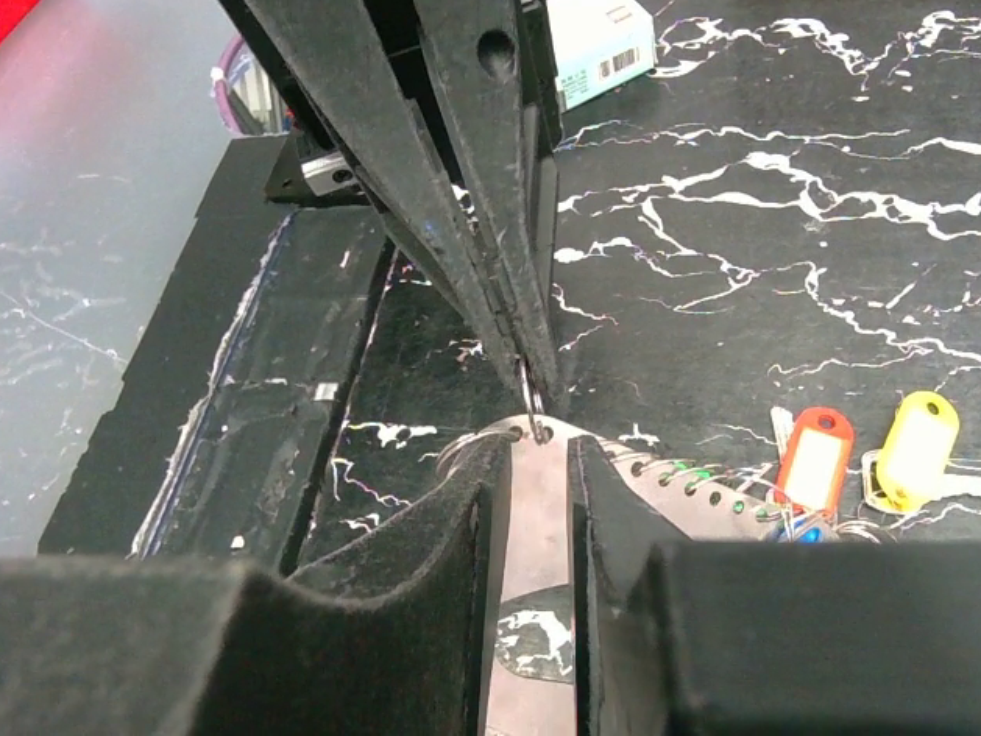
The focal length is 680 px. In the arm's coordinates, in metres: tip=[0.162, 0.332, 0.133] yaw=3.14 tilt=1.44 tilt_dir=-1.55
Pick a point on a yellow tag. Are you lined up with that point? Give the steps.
Yellow tag: pixel (920, 440)
Going straight down, the gripper lands at: (597, 586)
Offset right in the image ≈ 0.123 m
Offset up in the image ≈ 0.043 m
Image right, in the arm's axes = (cos(yaw), sin(yaw)) = (cos(3.14), sin(3.14)) = (-1.000, 0.002)
Image up, in the arm's axes = (-sin(yaw), cos(yaw)) = (-0.002, -1.000)
Move = offset right × image right + offset up × image up = 0.123 × (-1.000, 0.002) + 0.043 × (-0.002, -1.000) = (-0.123, -0.043) m
Goal = tip + move = (0.162, 0.332) + (-0.123, -0.043) = (0.039, 0.289) m
Distance to move = √((-0.123)² + (-0.043)²) = 0.130 m
Lined up (within 0.02 m)? 0.130 ≥ 0.02, so no
